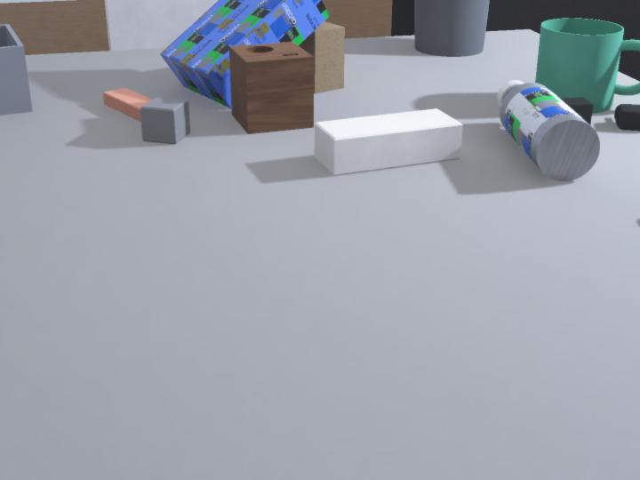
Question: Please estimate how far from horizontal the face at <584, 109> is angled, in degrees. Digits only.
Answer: 89

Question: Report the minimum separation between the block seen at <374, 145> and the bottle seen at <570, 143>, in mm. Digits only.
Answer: 46

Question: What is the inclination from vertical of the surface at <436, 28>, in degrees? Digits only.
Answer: 3

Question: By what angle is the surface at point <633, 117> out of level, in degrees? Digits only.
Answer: 89

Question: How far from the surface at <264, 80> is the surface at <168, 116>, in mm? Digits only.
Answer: 92

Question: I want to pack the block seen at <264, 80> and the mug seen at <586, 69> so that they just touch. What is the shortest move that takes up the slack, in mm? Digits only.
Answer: 237

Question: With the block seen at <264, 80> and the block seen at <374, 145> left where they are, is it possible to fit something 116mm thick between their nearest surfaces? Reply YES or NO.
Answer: NO.

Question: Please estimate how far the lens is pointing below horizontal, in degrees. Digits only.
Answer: 25

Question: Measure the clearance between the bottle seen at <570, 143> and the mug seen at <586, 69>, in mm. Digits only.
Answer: 49

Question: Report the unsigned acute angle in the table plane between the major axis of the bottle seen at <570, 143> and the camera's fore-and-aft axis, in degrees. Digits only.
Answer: 5

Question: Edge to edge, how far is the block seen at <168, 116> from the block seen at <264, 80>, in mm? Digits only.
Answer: 49

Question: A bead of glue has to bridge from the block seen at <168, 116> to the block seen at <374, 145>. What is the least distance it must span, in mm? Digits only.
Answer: 126

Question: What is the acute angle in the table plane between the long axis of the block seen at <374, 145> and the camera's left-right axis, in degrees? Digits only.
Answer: 21

